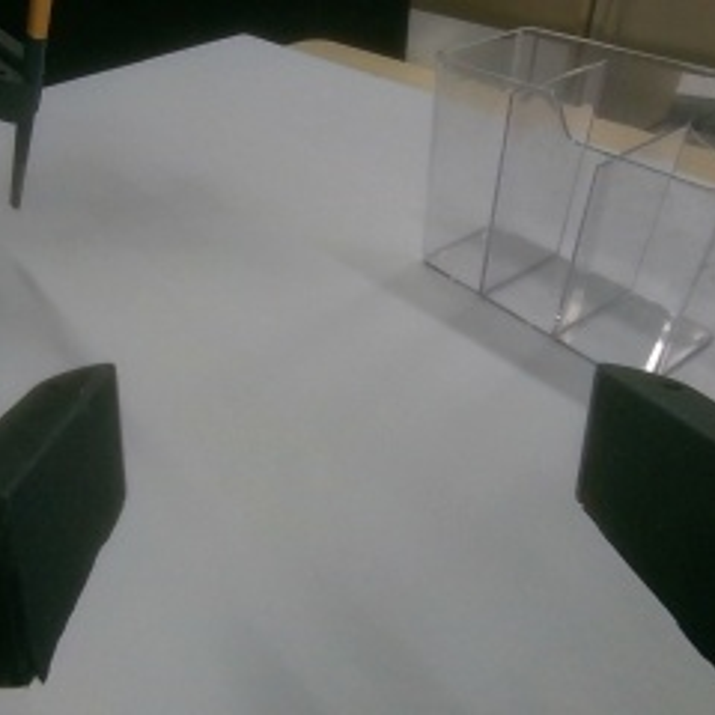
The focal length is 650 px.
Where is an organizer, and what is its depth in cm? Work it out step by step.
Pixel: (600, 272)
Edges: (572, 345), (640, 55)
Span in pixels = √((640 - 572)² + (345 - 55)²) = 298 px
True span ≈ 12.0 cm
Distance from the camera = focal length × true span / span in pixels = 650 × 12.0 / 298 = 26.2 cm
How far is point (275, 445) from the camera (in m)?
0.25
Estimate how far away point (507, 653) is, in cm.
18.6
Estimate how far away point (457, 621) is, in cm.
19.4
